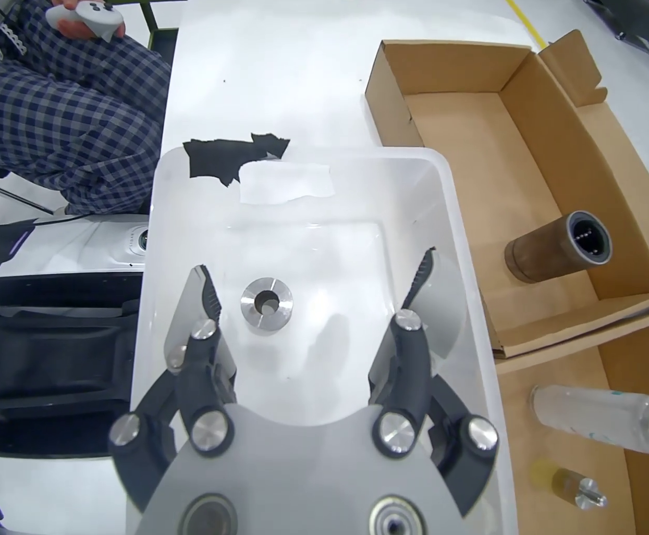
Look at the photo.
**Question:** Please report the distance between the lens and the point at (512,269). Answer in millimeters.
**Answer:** 264 mm

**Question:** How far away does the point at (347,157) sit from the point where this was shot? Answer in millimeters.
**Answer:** 169 mm

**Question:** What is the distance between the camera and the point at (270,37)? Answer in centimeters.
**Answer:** 32 cm

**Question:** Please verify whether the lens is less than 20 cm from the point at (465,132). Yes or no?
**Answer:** no

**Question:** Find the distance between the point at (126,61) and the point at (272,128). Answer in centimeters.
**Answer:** 33 cm

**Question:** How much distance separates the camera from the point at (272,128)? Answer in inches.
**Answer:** 11 in

